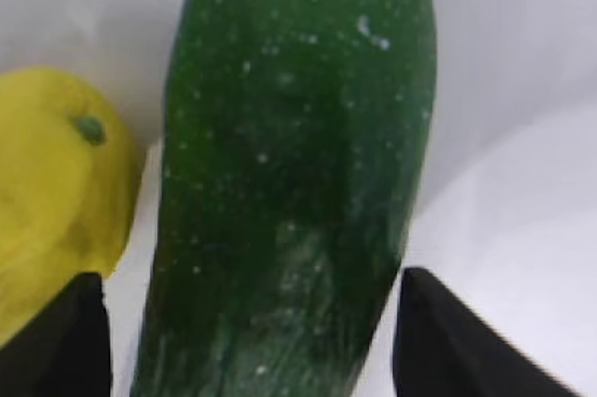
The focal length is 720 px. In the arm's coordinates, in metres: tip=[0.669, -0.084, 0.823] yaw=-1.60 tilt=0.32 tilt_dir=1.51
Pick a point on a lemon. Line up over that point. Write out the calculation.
Lemon: pixel (3, 196)
Spot straight below the gripper: (246, 320)
Offset right in the picture ≈ -0.040 m
Offset up in the picture ≈ 0.020 m
Picture right, in the arm's axes = (cos(yaw), sin(yaw)) = (cos(-1.60), sin(-1.60)) = (-0.029, -1.000)
Picture up, in the arm's axes = (-sin(yaw), cos(yaw)) = (1.000, -0.029)
Move = offset right * picture right + offset up * picture up = -0.040 * (-0.029, -1.000) + 0.020 * (1.000, -0.029) = (0.021, 0.039) m
New position = tip + move = (0.669, -0.084) + (0.021, 0.039) = (0.690, -0.045) m
Distance to move = sqrt(0.021^2 + 0.039^2) = 0.044 m
Lined up to begin with (within 0.02 m)? 0.044 >= 0.02, so no
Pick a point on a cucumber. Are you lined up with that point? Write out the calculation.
Cucumber: pixel (303, 71)
Spot straight below the gripper: (246, 320)
Offset right in the picture ≈ 0.008 m
Offset up in the picture ≈ 0.044 m
Picture right, in the arm's axes = (cos(yaw), sin(yaw)) = (cos(-1.60), sin(-1.60)) = (-0.029, -1.000)
Picture up, in the arm's axes = (-sin(yaw), cos(yaw)) = (1.000, -0.029)
Move = offset right * picture right + offset up * picture up = 0.008 * (-0.029, -1.000) + 0.044 * (1.000, -0.029) = (0.044, -0.009) m
New position = tip + move = (0.669, -0.084) + (0.044, -0.009) = (0.713, -0.093) m
Distance to move = sqrt(0.044^2 + (-0.009)^2) = 0.045 m
Lined up (within 0.02 m)? 0.045 >= 0.02, so no
